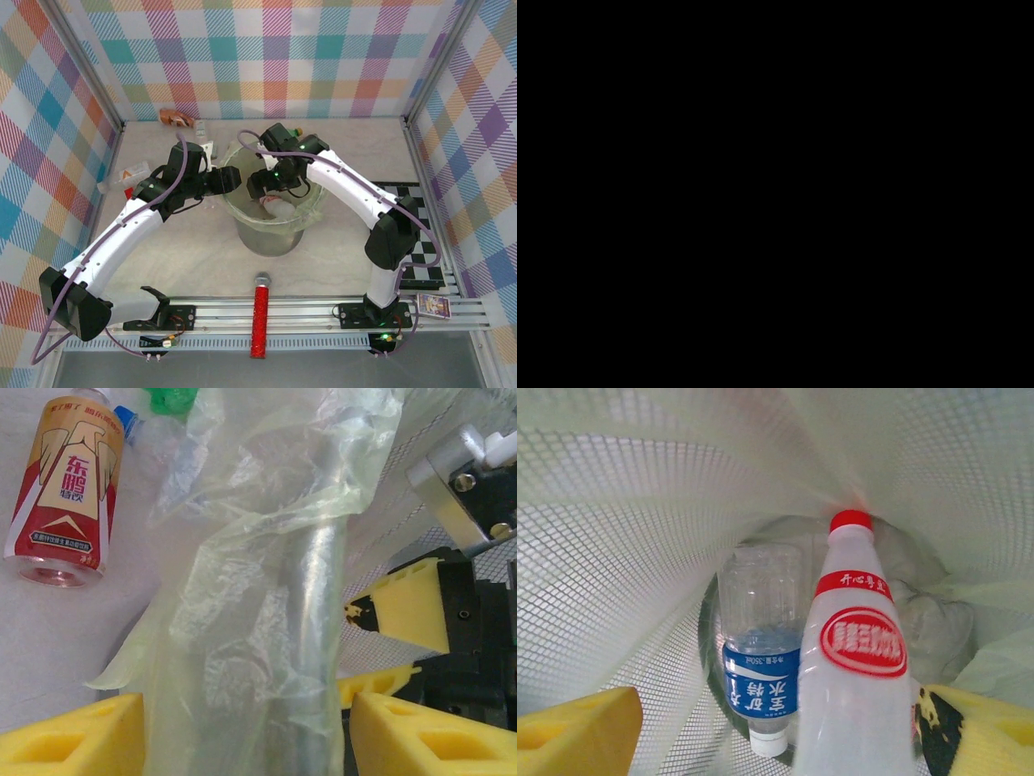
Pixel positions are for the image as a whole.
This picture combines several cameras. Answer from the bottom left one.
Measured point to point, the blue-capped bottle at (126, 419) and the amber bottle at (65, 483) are eleven centimetres apart.
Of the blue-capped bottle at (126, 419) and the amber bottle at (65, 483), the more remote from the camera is the blue-capped bottle.
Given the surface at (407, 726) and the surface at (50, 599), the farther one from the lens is the surface at (50, 599).
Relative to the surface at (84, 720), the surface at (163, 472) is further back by thirty centimetres.
